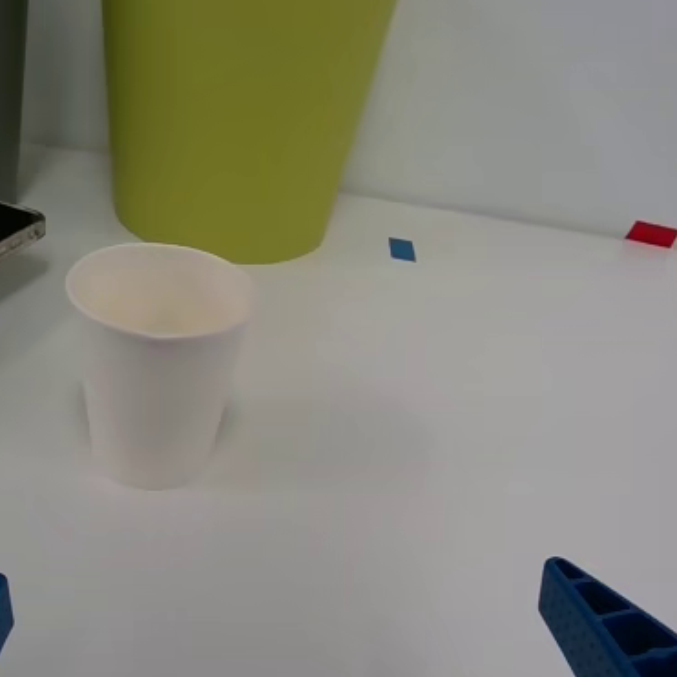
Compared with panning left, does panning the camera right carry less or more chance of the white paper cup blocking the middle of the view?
less
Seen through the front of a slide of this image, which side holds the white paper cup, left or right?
left
